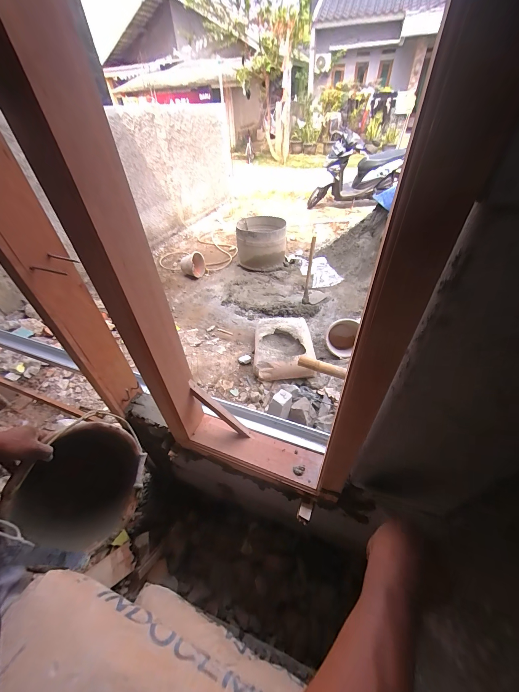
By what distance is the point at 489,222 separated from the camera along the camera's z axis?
225mm

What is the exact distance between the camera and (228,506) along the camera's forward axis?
1.15 m

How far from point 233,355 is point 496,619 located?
1690mm

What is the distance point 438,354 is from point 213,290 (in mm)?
2696

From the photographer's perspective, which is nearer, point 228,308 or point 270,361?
point 270,361

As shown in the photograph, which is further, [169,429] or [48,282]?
[169,429]

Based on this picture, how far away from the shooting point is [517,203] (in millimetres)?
202

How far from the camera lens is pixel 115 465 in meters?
0.79

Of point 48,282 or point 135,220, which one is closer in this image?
point 135,220

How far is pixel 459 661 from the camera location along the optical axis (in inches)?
16.99

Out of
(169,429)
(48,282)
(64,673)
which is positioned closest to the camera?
(64,673)

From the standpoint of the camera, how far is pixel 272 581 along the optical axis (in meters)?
0.93

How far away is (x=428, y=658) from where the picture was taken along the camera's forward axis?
1.659ft

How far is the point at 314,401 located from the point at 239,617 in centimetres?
100.1

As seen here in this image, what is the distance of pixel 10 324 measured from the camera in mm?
2053

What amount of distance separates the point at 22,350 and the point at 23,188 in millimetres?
980

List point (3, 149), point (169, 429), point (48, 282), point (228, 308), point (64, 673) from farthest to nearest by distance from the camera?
point (228, 308) > point (169, 429) > point (48, 282) > point (3, 149) > point (64, 673)

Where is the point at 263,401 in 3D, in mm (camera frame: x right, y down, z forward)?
(27, 344, 1623)

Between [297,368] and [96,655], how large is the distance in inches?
56.65

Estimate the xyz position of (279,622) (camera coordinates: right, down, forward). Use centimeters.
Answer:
(6.7, 90.4, 85.4)

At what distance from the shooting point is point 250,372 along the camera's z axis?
1.82 meters

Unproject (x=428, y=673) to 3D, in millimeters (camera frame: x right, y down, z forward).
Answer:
(318, 615, 492)

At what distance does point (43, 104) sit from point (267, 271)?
2.67 metres
